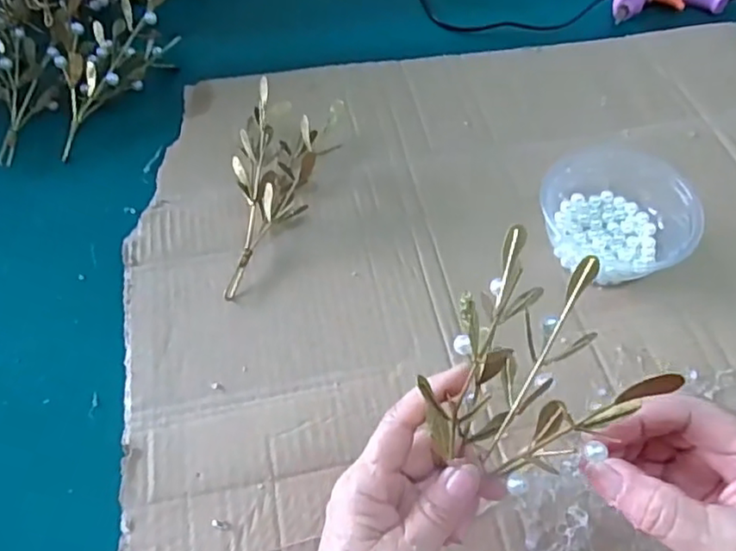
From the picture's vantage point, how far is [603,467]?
25.2 centimetres

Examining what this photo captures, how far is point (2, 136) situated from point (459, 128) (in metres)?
0.380

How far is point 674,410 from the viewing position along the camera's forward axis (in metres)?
0.252

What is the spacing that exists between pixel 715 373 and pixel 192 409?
352 mm

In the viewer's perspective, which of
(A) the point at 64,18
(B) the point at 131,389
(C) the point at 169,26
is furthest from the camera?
(C) the point at 169,26

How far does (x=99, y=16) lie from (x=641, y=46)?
516mm

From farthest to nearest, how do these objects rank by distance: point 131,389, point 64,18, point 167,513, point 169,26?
1. point 169,26
2. point 64,18
3. point 131,389
4. point 167,513

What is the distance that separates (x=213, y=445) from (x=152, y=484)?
0.133 ft

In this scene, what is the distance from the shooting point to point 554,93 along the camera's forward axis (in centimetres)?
57.7

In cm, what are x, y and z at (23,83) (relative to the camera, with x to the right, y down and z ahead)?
(-28.7, -16.0, 51.4)

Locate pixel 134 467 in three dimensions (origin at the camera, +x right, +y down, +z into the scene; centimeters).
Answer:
(-14.0, 11.6, 37.0)

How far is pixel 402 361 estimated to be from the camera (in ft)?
1.377

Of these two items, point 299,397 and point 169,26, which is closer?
point 299,397

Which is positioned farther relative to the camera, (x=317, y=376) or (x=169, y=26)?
(x=169, y=26)

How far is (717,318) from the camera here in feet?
1.453

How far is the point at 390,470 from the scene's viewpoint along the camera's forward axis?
0.949 feet

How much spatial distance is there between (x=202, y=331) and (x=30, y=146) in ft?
0.758

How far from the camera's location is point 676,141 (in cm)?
55.0

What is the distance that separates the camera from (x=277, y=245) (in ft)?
1.529

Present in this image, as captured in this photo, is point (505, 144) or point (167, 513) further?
point (505, 144)

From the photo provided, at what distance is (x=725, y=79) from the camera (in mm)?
588

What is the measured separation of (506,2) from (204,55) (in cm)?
36.7

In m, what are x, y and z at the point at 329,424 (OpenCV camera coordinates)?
(-0.024, 0.094, 0.389)
